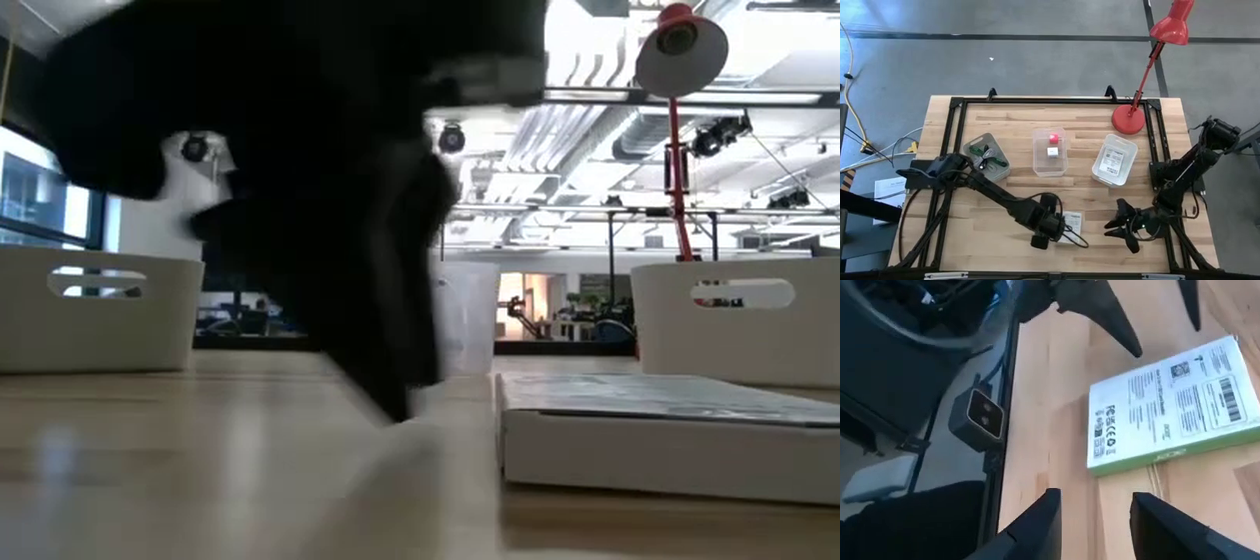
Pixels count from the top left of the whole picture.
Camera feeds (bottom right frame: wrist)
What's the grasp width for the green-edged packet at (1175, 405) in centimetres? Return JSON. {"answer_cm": 11.6}
